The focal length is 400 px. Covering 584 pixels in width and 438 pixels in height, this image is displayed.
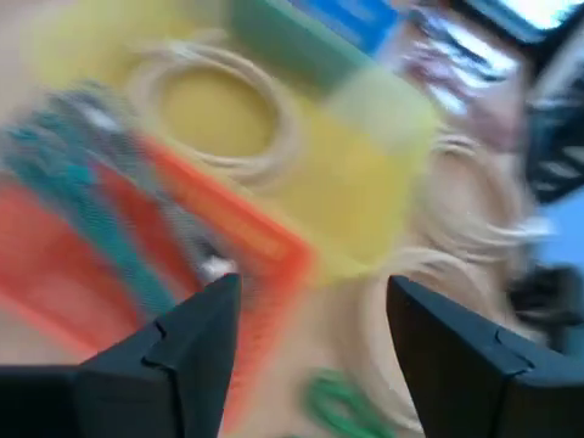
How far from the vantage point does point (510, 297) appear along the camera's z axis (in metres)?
0.360

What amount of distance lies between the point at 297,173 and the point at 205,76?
0.119 metres

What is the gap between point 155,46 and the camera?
0.310 metres

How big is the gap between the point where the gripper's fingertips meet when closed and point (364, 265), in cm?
14.4

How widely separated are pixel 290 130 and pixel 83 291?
7.66 inches

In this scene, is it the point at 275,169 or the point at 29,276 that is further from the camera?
the point at 275,169

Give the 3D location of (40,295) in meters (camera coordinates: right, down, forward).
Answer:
(-0.142, 0.043, 0.215)

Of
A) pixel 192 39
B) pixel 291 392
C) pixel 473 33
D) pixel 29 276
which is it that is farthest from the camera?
pixel 473 33

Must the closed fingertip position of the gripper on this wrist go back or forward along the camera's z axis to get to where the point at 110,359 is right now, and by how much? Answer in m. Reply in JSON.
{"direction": "back", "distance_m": 0.050}

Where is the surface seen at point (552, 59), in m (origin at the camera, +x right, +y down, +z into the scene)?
(0.370, -0.227, 0.572)

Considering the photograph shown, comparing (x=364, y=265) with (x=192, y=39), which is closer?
(x=364, y=265)

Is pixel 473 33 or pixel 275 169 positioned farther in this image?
pixel 473 33

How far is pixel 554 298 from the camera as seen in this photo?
32.2 cm

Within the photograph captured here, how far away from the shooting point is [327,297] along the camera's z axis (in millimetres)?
292

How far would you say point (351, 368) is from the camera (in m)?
0.272

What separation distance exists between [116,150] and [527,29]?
2.129ft

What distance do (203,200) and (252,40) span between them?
0.202 metres

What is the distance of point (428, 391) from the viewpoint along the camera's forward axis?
0.083 meters

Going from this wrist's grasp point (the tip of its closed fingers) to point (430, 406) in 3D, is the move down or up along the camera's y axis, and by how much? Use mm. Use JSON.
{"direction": "down", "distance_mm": 19}

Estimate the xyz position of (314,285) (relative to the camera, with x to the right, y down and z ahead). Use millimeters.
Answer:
(16, 48, 285)

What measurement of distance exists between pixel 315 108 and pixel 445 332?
32.8cm

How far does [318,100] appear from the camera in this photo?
0.381m

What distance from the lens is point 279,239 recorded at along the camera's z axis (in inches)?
9.17

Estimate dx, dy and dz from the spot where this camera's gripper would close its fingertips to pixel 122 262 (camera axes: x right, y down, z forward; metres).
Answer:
(-0.101, 0.004, 0.108)

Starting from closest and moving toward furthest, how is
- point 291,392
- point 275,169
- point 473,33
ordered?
point 291,392 < point 275,169 < point 473,33

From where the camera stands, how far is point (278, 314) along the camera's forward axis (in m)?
0.239

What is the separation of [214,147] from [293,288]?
0.140 meters
